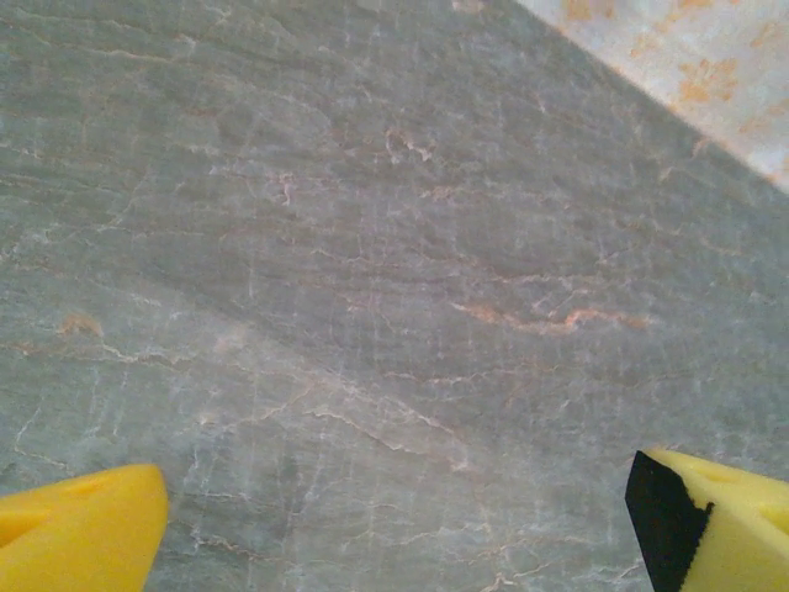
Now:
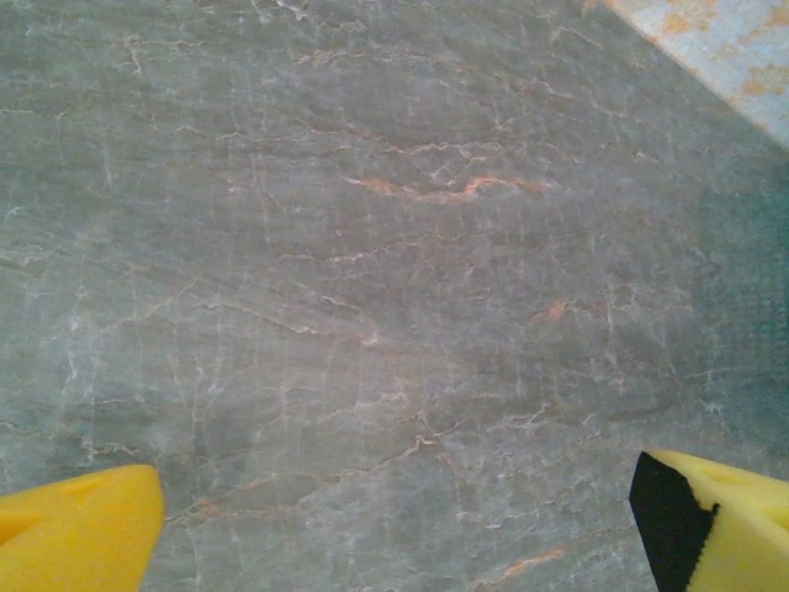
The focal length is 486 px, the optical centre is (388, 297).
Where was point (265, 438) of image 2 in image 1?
[350, 552]
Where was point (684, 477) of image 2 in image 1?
on the gripper
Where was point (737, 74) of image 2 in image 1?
out of view
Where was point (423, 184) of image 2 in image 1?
[524, 314]
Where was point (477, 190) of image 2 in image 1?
[577, 322]
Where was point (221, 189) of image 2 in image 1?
[340, 307]
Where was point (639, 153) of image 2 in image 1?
[753, 293]
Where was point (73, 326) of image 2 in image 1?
[202, 420]
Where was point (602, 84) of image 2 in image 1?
[713, 222]
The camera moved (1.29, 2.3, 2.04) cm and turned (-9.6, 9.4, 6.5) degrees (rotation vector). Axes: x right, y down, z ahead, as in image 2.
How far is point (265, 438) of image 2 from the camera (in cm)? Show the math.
In image 1: (350, 552)
Lens distortion: small
Without the rotation = (350, 552) rotated by (9.6, -9.4, -6.5) degrees = (297, 467)
Shift in x = 297 - 265 = 32 px
Pixels from centre = 297 - 388 = -91 px
Depth = (focal length * move right - pixels from centre * move ahead) / shift = (486 * 1.29 - (-91) * 2.04) / 32 = (626.94 - (-185.64)) / 32 = 812.58 / 32 = 25.4 cm
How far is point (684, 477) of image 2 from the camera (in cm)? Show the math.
In image 1: it moves with the camera, so can't triangulate
Depth by eye: about 7.7 cm
